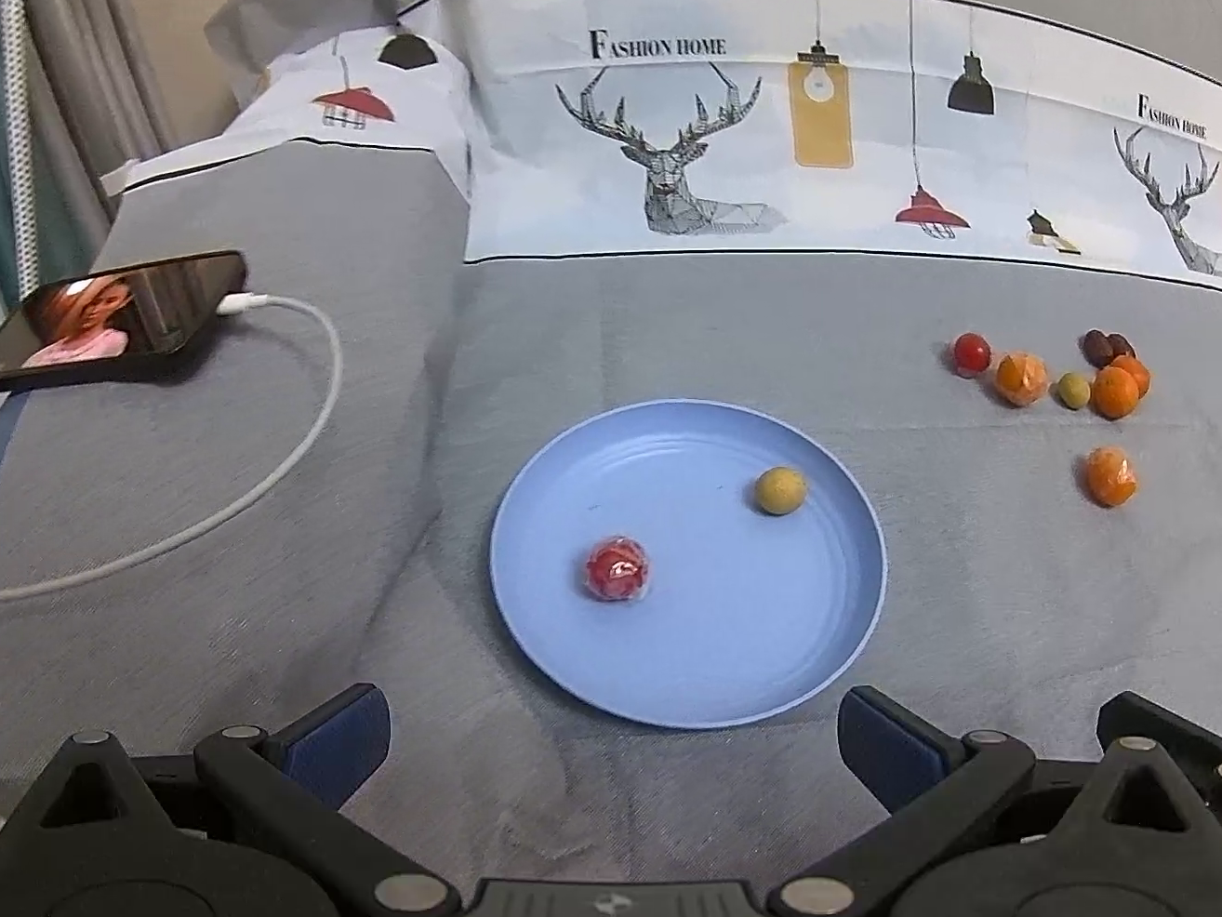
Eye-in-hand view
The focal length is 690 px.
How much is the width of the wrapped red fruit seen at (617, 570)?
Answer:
32 mm.
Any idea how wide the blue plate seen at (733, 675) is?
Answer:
202 mm.
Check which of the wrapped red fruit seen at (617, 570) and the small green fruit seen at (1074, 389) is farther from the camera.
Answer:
The small green fruit.
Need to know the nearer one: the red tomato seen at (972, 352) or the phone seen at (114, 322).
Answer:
The phone.
